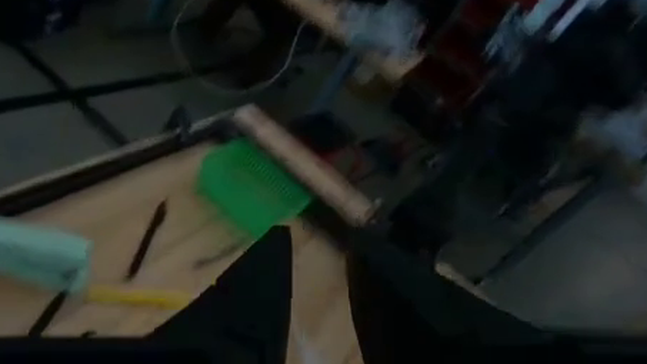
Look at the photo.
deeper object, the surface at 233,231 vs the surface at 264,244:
The surface at 233,231
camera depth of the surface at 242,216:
65.7 cm
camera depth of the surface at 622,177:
219.6 cm
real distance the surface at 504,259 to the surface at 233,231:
216.3 cm
